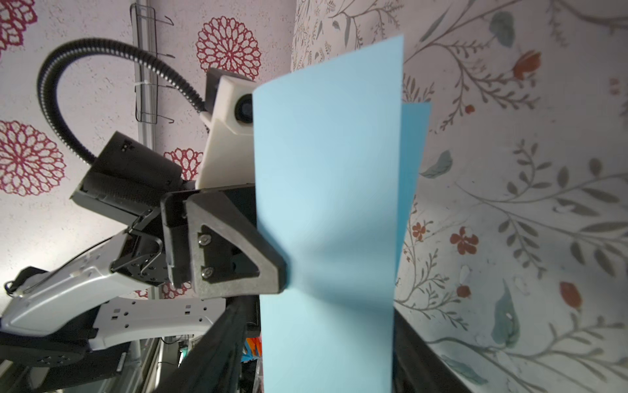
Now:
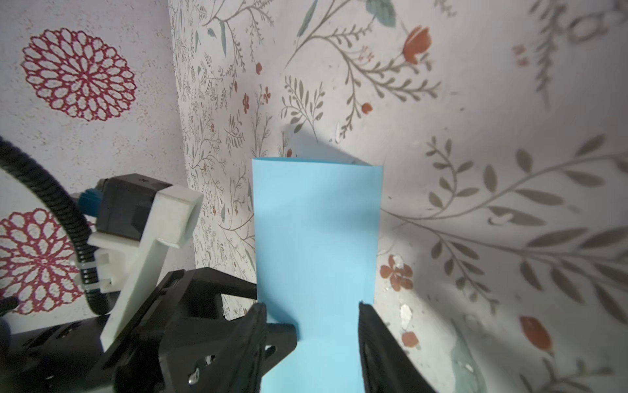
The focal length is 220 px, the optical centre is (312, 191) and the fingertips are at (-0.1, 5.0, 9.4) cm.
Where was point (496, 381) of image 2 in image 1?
[529, 326]
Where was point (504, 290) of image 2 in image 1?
[553, 261]
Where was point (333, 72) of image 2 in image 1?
[445, 76]
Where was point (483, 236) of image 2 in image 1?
[546, 220]
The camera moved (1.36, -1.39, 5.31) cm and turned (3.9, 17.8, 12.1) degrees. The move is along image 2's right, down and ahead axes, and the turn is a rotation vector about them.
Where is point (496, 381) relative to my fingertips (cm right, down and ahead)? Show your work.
Match in image 1: (529, 326)
Lens distortion: small
Without the rotation = (529, 326) rotated by (-3.9, -17.8, -12.1) degrees = (446, 281)
Shift in y = 281 - 381 = -100 px
Pixels from centre = 281 - 191 = 90 px
Depth = (focal length * move down - pixels from centre * move ahead) / shift = (220 * (-1.39) - 90 * 5.31) / (-100) = (-305.8 - 477.9) / (-100) = -783.7 / (-100) = 7.8 cm
Right of the camera: about 6.6 cm
Down from the camera: about 6.4 cm
From the fingertips = (right, down, depth) - fingertips = (6.6, 6.4, 7.8) - (-0.1, 5.0, 9.4) = (6.7, 1.4, -1.6) cm
Between the fingers? no
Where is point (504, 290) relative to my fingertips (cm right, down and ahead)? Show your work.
Match in image 1: (553, 261)
Lens distortion: small
Without the rotation = (553, 261) rotated by (-3.9, -17.8, -12.1) degrees = (448, 225)
Shift in y = 225 - 290 = -65 px
Pixels from centre = 225 - 191 = 34 px
Depth = (focal length * move down - pixels from centre * move ahead) / shift = (220 * (-1.39) - 34 * 5.31) / (-65) = (-305.8 - 180.54) / (-65) = -486.34 / (-65) = 7.5 cm
Right of the camera: about 6.6 cm
Down from the camera: about 3.2 cm
From the fingertips = (right, down, depth) - fingertips = (6.6, 3.2, 7.5) - (-0.1, 5.0, 9.4) = (6.7, -1.8, -1.9) cm
Between the fingers? no
